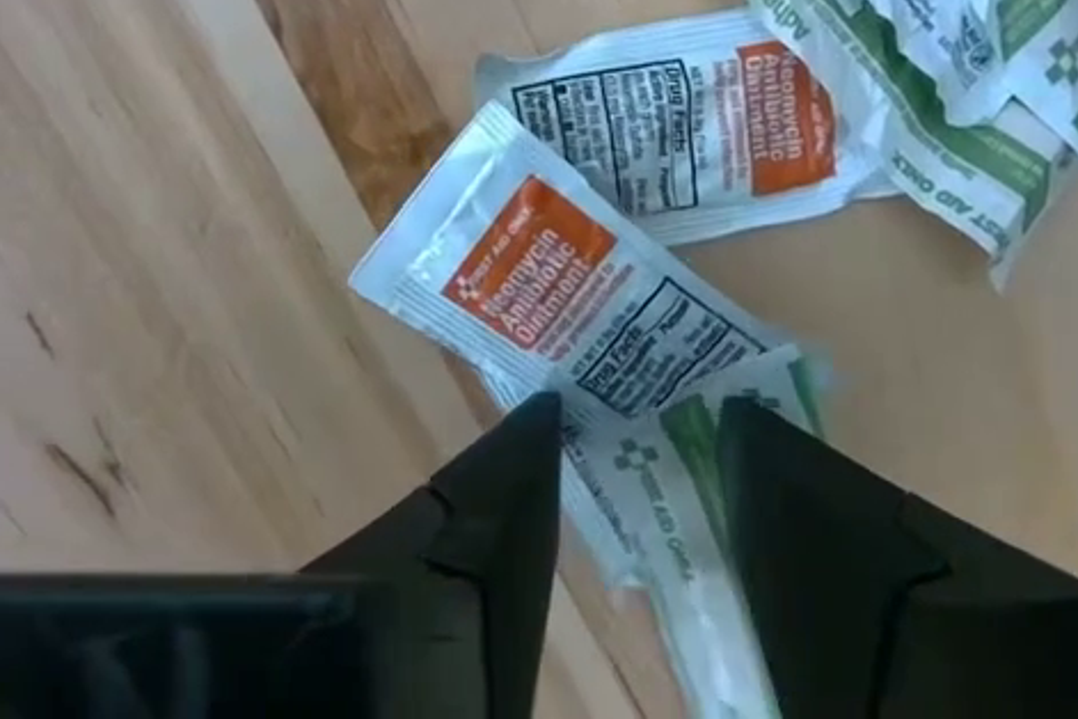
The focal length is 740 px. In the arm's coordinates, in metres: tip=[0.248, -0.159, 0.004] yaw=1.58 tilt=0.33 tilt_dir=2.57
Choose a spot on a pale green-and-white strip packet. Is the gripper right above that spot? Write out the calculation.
Pale green-and-white strip packet: pixel (680, 514)
Spot straight below the gripper: (649, 442)
Offset right in the picture ≈ 0.005 m
Offset up in the picture ≈ -0.011 m
Picture right, in the arm's axes = (cos(yaw), sin(yaw)) = (cos(1.58), sin(1.58)) = (-0.009, 1.000)
Picture up, in the arm's axes = (-sin(yaw), cos(yaw)) = (-1.000, -0.009)
Move = offset right × picture right + offset up × picture up = 0.005 × (-0.009, 1.000) + (-0.011) × (-1.000, -0.009) = (0.011, 0.005) m
Goal = tip + move = (0.248, -0.159) + (0.011, 0.005) = (0.259, -0.154) m
Distance to move = √(0.011² + 0.005²) = 0.012 m
Lined up (within 0.02 m)? 0.012 < 0.02, so yes
